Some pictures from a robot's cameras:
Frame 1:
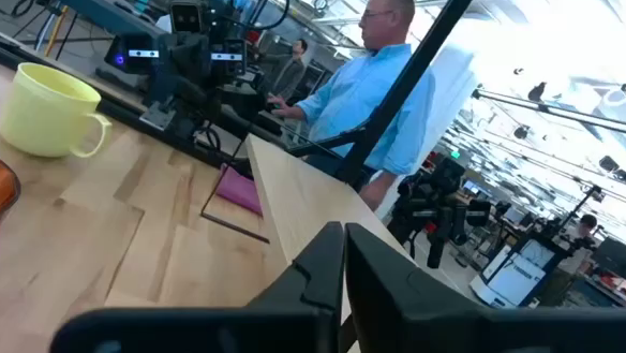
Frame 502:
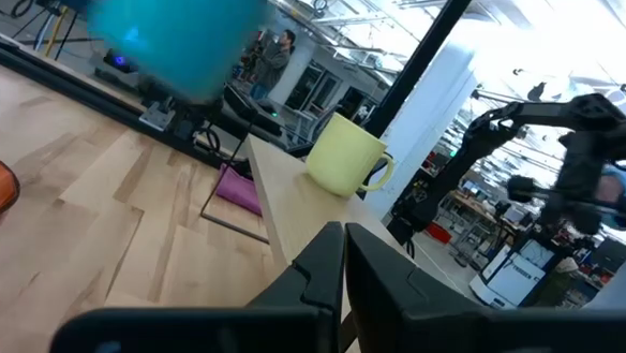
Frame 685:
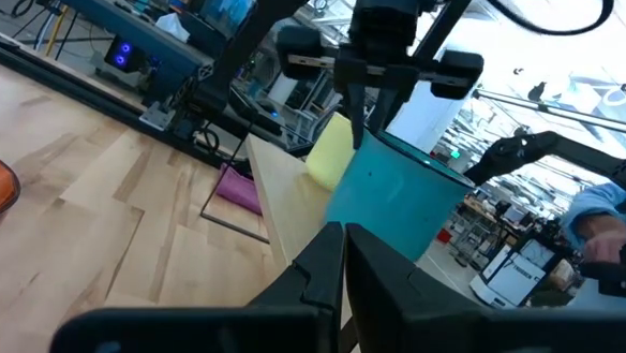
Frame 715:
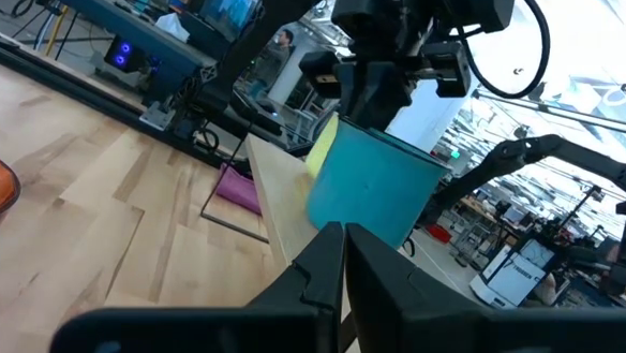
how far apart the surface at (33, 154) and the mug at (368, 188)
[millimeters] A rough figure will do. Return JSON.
{"answer_mm": 411}
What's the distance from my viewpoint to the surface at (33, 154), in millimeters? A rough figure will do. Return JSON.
{"answer_mm": 419}
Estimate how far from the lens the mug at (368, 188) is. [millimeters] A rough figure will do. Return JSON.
{"answer_mm": 303}
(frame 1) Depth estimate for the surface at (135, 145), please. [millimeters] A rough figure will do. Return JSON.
{"answer_mm": 612}
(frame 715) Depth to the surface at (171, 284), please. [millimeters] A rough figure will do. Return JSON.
{"answer_mm": 363}
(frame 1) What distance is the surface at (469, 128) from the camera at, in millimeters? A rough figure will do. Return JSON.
{"answer_mm": 4314}
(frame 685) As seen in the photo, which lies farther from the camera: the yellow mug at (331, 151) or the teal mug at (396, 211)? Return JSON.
{"answer": "yellow mug"}
